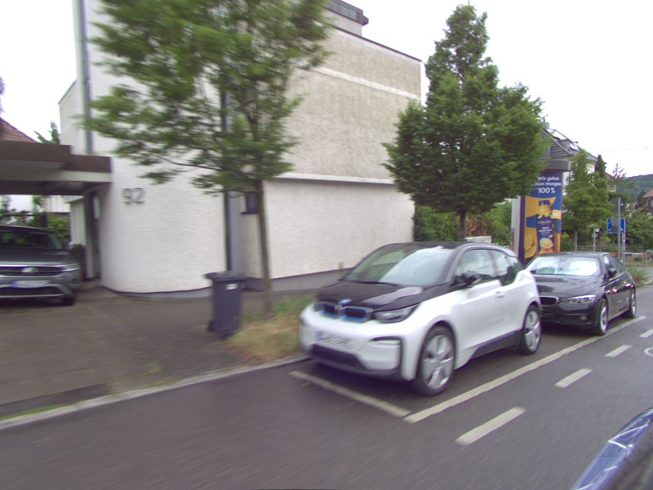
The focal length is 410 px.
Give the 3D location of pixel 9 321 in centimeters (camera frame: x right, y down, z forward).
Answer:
(-490, 114, 593)

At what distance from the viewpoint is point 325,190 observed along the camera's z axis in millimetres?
11727

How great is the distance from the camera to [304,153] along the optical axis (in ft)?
35.6

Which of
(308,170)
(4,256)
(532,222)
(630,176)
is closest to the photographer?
(4,256)

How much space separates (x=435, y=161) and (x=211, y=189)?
18.2ft

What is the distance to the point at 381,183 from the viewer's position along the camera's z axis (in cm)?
1341

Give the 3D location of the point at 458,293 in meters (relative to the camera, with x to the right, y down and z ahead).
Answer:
(1.46, 0.52, 4.66)

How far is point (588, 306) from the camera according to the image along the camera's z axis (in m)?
7.14

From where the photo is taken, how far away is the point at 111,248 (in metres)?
9.11

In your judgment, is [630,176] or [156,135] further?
[630,176]

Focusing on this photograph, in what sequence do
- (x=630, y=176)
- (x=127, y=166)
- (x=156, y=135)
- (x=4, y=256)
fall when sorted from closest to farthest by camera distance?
(x=156, y=135) < (x=4, y=256) < (x=127, y=166) < (x=630, y=176)

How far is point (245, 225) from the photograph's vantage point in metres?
11.1

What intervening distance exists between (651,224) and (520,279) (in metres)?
39.4

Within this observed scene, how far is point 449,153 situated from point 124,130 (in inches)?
270

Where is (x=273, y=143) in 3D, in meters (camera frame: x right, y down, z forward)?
(-0.66, -1.21, 4.96)

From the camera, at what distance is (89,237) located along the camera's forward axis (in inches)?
434

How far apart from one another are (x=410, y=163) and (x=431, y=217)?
4974mm

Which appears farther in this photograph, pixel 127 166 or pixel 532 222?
pixel 532 222

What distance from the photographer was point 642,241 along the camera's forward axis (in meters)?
37.9

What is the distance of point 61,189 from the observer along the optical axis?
415 inches

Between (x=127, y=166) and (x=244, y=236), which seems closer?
(x=127, y=166)

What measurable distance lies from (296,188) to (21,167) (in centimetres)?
622

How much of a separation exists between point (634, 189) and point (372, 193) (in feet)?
140
